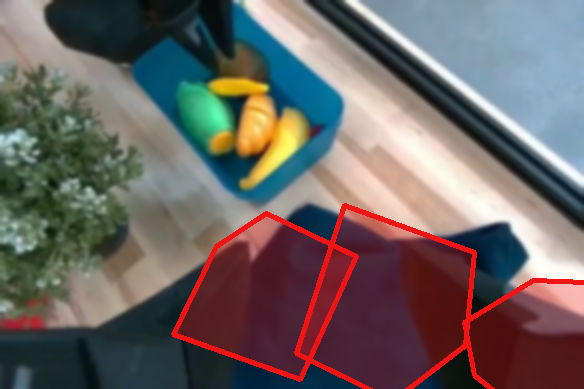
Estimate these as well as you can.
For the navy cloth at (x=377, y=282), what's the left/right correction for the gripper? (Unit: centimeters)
right by 5.7 centimetres
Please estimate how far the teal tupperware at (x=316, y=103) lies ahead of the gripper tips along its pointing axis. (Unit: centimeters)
25.4 centimetres
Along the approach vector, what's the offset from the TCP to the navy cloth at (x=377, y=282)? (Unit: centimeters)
15.4 centimetres
